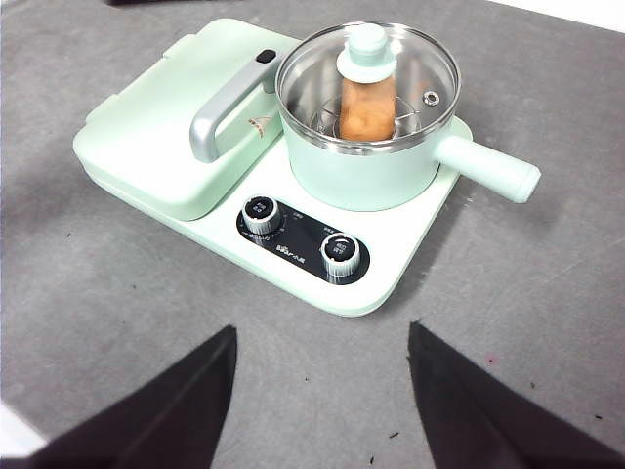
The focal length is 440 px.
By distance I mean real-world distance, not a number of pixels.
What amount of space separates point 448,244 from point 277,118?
220 millimetres

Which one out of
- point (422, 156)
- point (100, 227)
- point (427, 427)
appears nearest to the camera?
point (427, 427)

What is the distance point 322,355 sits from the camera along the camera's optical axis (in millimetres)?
400

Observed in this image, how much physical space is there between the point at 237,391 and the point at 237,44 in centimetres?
38.1

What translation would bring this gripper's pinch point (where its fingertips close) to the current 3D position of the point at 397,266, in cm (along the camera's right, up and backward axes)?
(6.7, 0.1, -26.0)

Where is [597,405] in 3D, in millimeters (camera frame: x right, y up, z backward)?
(228, -142, -364)

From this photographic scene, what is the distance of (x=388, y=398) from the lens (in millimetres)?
377

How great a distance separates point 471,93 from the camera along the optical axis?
0.577 meters

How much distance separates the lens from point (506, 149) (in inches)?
20.47

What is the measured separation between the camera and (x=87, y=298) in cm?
44.8

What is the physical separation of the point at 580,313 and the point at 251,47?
0.442 meters

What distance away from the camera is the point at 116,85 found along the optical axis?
632 millimetres

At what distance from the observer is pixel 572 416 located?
361 millimetres

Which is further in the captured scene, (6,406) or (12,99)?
(12,99)

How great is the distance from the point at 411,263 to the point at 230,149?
21.2 centimetres

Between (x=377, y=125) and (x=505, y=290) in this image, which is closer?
(x=377, y=125)

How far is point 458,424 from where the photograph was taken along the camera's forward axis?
0.283ft

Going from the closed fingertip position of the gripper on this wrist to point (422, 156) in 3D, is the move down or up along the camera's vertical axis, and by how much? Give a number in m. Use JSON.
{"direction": "up", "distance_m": 0.093}

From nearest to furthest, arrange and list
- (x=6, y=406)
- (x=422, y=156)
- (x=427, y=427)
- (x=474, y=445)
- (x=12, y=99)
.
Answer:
(x=474, y=445), (x=427, y=427), (x=422, y=156), (x=6, y=406), (x=12, y=99)

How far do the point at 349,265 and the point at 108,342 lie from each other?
0.799 ft

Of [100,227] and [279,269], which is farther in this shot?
[100,227]

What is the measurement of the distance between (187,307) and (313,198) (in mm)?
165

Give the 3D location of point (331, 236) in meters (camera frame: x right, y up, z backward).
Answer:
(0.010, -0.004, -0.380)

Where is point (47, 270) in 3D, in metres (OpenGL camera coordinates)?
(-0.289, -0.040, -0.469)

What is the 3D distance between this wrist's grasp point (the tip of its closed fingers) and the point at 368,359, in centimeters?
28.9

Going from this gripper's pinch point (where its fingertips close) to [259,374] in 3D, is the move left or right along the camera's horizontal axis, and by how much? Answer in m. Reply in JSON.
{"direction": "left", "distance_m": 0.056}

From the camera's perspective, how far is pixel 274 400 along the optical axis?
38.1 cm
